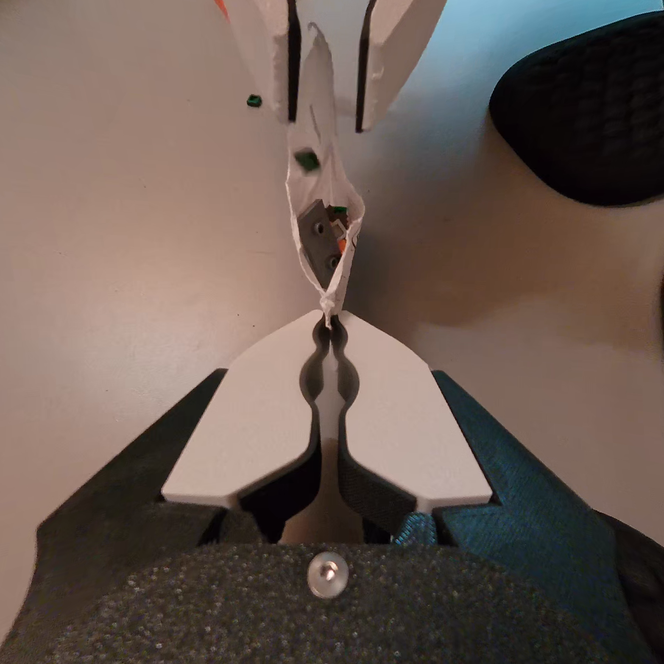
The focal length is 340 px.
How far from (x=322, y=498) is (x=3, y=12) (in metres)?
0.445

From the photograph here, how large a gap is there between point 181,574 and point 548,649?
49mm

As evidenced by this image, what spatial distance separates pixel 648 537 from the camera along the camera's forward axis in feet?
0.441

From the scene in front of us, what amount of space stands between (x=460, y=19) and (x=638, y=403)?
1.014 ft

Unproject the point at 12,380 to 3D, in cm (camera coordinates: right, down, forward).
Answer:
(-16.1, 2.5, 17.2)

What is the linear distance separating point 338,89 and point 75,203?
0.192 meters

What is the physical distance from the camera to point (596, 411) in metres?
0.165

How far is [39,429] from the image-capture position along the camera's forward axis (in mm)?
163

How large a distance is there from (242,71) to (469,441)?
300 mm

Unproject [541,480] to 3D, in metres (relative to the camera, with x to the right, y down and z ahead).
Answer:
(0.041, 0.029, 0.066)

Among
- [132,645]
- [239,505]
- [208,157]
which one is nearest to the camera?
[132,645]

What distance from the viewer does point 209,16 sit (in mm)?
282

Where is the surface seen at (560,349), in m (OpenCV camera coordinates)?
(0.119, 0.009, 0.176)

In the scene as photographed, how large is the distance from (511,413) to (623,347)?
72 mm

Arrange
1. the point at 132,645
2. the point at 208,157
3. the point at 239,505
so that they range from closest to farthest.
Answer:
the point at 132,645, the point at 239,505, the point at 208,157

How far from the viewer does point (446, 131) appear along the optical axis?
23.4cm

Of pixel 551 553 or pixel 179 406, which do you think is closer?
pixel 551 553

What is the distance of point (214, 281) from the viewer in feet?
0.633

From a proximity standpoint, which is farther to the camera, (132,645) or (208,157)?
(208,157)

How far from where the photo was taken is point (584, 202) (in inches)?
8.26

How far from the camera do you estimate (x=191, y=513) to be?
0.196 feet

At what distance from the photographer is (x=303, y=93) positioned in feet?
0.369
